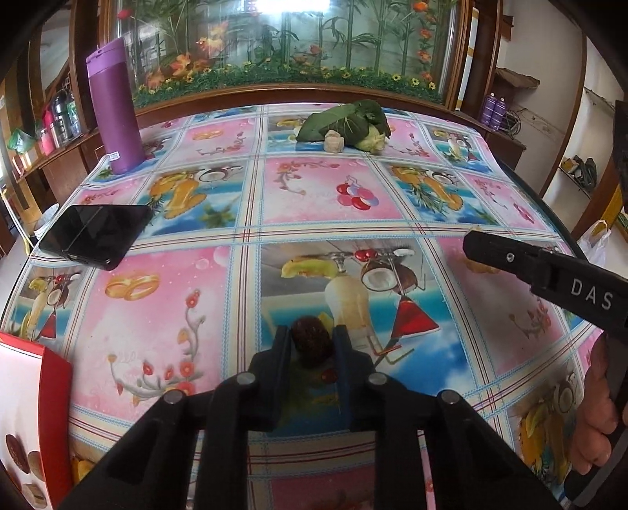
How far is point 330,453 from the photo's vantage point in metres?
0.091

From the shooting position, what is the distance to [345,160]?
276mm

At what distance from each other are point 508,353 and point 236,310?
19.1 cm

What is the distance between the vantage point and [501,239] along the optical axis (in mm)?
103

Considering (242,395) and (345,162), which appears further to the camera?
(345,162)

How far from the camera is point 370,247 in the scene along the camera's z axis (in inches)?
6.97

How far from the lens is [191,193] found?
0.217m

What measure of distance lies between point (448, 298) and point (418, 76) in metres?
1.349

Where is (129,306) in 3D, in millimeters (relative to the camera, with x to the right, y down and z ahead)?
(-126, 25, 133)

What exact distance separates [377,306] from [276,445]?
9.9cm

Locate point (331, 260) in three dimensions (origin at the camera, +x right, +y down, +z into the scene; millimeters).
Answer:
(14, -7, 167)

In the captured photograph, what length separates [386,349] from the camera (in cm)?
12.8

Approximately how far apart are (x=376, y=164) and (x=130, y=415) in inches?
13.47

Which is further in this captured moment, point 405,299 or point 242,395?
point 405,299

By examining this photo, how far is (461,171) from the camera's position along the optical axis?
30.7 cm

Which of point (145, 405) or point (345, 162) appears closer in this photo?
point (145, 405)

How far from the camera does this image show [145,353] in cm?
11.4

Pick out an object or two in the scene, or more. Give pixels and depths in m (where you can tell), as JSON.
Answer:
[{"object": "red box", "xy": [28, 412]}, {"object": "dark wrinkled fruit", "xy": [312, 341], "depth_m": 0.116}, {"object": "black phone", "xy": [96, 235]}, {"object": "purple flask", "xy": [114, 106]}, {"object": "tablecloth", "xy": [157, 306], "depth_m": 0.135}]
